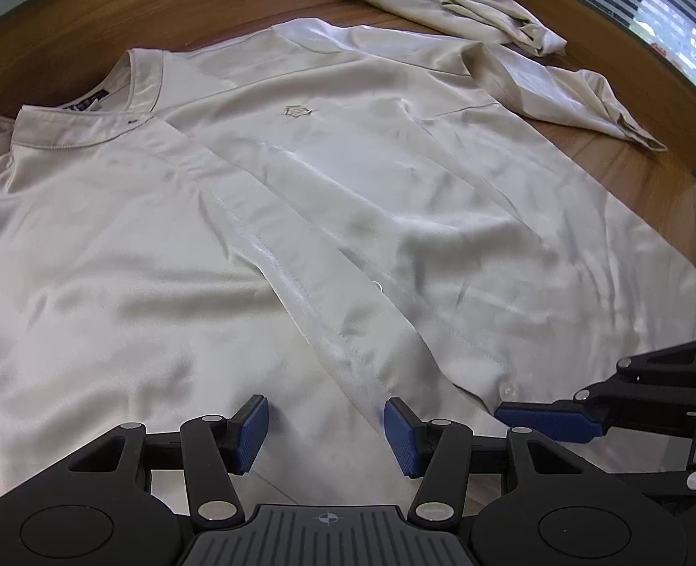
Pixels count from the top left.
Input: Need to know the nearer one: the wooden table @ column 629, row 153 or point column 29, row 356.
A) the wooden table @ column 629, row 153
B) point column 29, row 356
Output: B
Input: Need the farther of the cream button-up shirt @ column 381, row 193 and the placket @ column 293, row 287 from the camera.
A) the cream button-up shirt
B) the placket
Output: A
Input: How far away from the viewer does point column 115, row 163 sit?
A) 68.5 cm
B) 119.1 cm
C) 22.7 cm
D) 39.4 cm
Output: C
